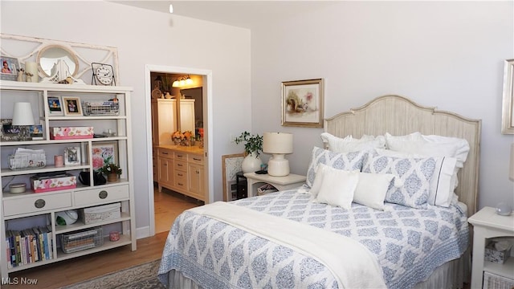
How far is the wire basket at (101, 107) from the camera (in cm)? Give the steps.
Endpoints: (82, 108), (119, 107)
Real size ≈ 35.7 cm
Apparent size = √((119 − 82)² + (108 − 107)²) = 37 px
Focal length ≈ 360 px
Distance = focal length × real size / apparent size = 360 × 35.7 / 37 = 347.4 cm
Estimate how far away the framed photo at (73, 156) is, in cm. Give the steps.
Endpoints: (72, 146), (72, 165)
Real size ≈ 18.2 cm
Apparent size = 165 − 146 = 19 px
Distance = focal length × real size / apparent size = 360 × 18.2 / 19 = 344.8 cm
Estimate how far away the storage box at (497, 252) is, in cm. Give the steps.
Endpoints: (484, 251), (513, 251)
Real size ≈ 21.3 cm
Apparent size = 513 − 484 = 29 px
Distance = focal length × real size / apparent size = 360 × 21.3 / 29 = 264.4 cm
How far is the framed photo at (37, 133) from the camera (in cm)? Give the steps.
Endpoints: (36, 124), (36, 140)
Real size ≈ 13.5 cm
Apparent size = 140 − 124 = 16 px
Distance = focal length × real size / apparent size = 360 × 13.5 / 16 = 303.8 cm
